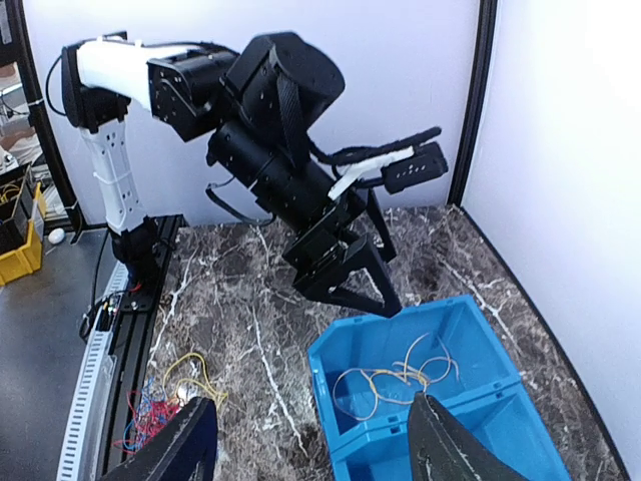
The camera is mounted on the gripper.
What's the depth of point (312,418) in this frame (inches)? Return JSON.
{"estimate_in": 17.0}
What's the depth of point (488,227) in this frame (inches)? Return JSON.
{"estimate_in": 29.9}
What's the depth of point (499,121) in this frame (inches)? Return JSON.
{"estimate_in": 25.9}
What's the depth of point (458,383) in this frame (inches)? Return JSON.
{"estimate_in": 17.8}
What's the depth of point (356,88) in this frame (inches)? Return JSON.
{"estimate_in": 26.9}
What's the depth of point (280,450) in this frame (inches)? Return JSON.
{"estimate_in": 15.5}
